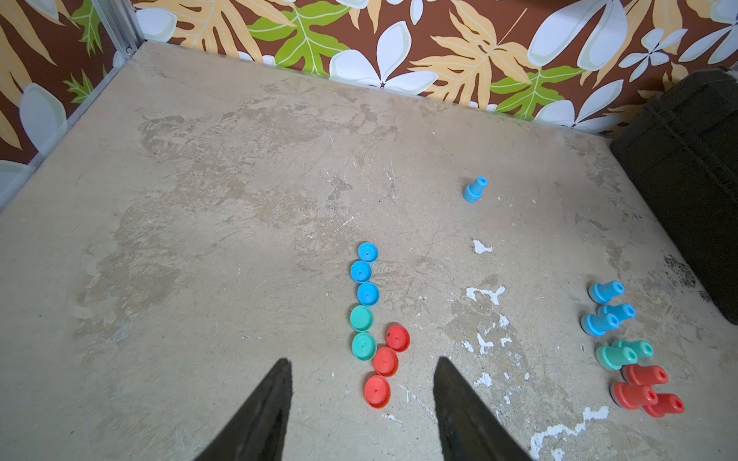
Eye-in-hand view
**Left/right offset of the small round blue plastic cap at 367,293 with respect to the end effector in inches?**
0.1 inches right

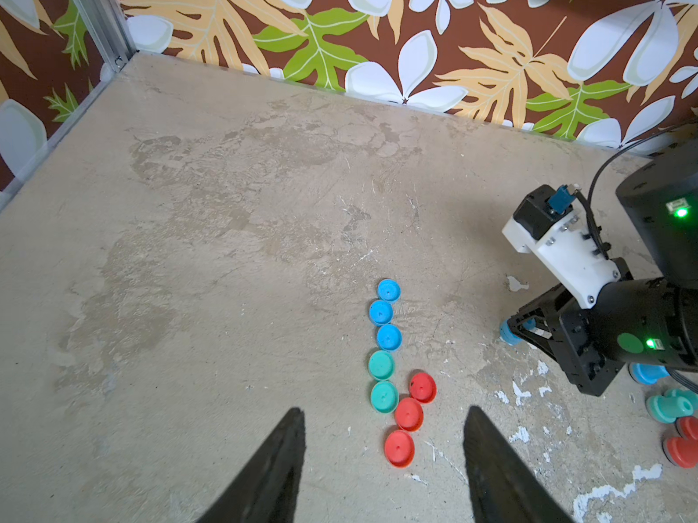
**Left/right offset of the small round blue plastic cap at 389,337 with respect to the end effector in inches?**
0.1 inches right

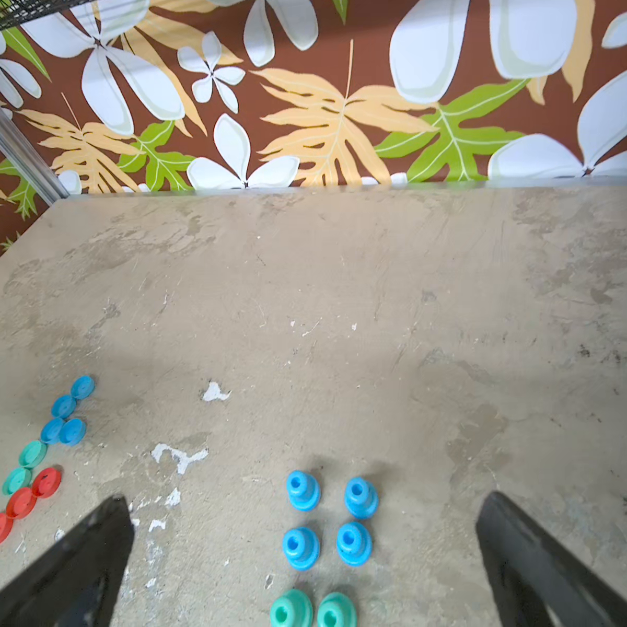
**Left/right offset of the small round blue plastic cap at 83,386 with respect to the end effector in inches?**
10.4 inches left

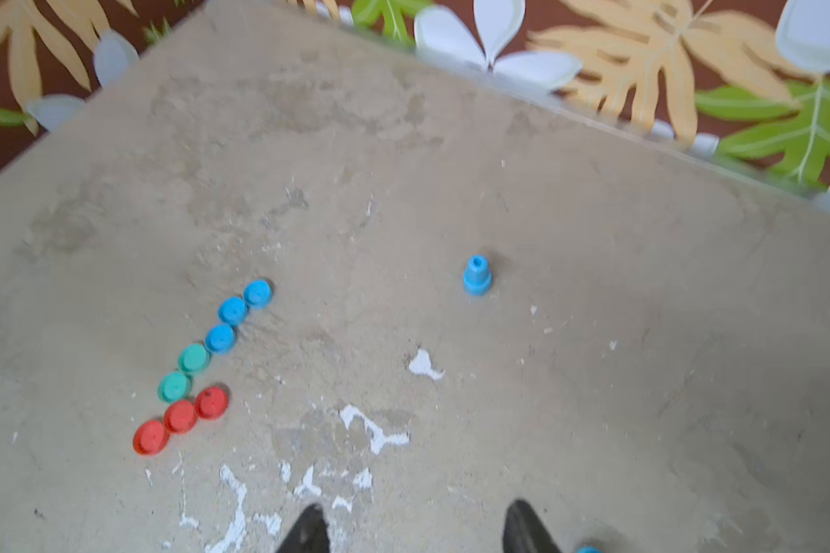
**Left/right offset of the small round blue plastic cap at 232,311 with respect to the end effector in inches?**
6.9 inches left

